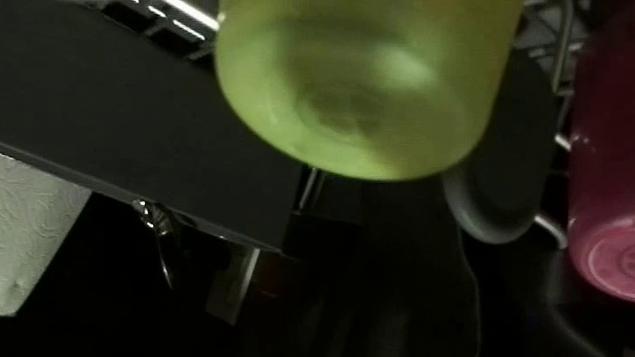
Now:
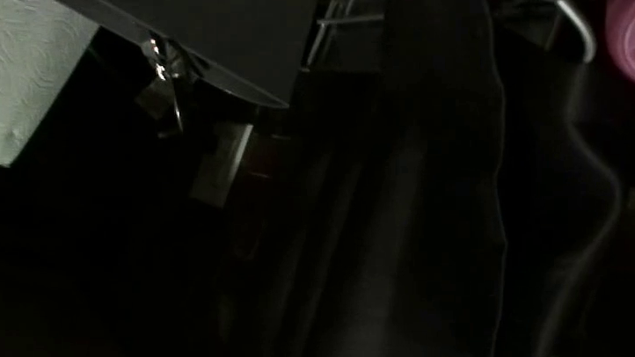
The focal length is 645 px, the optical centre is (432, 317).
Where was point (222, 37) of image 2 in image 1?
[211, 194]
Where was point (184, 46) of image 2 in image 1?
[170, 207]
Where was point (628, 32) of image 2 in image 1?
[591, 256]
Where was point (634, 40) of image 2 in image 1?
[599, 262]
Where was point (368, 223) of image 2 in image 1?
out of view
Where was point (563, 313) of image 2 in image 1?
out of view
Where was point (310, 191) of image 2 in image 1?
[303, 339]
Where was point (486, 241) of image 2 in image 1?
out of view
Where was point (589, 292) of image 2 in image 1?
out of view
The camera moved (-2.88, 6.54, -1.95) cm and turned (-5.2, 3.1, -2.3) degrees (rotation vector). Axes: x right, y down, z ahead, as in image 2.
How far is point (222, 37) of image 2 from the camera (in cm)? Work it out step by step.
Same point in image 1: (211, 194)
Lens distortion: small
Without the rotation = (211, 194) rotated by (5.2, -3.1, 2.3) degrees = (172, 119)
Disparity in y = 119 - 37 = 82 px
Pixels from centre = 119 - 317 = -198 px
Depth = (focal length * move down - pixels from centre * move ahead) / disparity = (645 * 6.54 - (-198) * (-1.95)) / 82 = (4218.3 - 386.1) / 82 = 3832.2 / 82 = 46.7 cm
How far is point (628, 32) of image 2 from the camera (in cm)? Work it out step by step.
Same point in image 1: (591, 256)
Lens distortion: small
Without the rotation = (591, 256) rotated by (5.2, -3.1, 2.3) degrees = (560, 203)
Disparity in y = 203 - 32 = 171 px
Pixels from centre = 203 - 317 = -114 px
Depth = (focal length * move down - pixels from centre * move ahead) / disparity = (645 * 6.54 - (-114) * (-1.95)) / 171 = (4218.3 - 222.3) / 171 = 3996 / 171 = 23.4 cm
